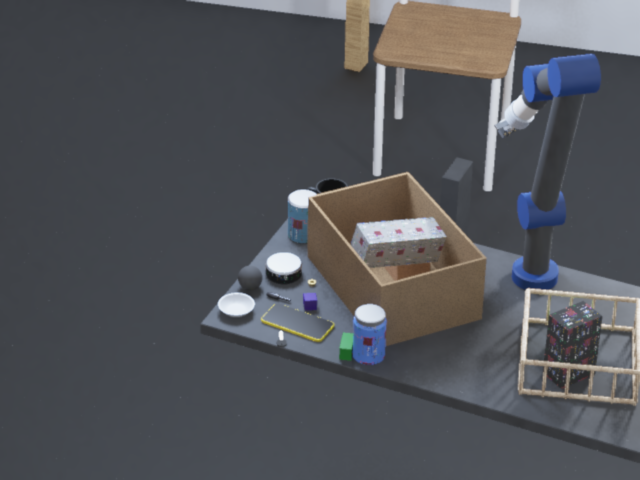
real distance the can at (283, 268) to the block at (346, 347) (metres): 0.32
the jar at (369, 334) depth value (metres): 4.00
3D distance between the jar at (369, 334) and the spot at pixel (101, 27) (metres): 3.41
depth reading for the spot at pixel (340, 266) (metres): 4.21
depth at the can at (283, 268) (metres): 4.29
est. distance the box at (398, 242) to the spot at pixel (537, 105) (metres): 0.46
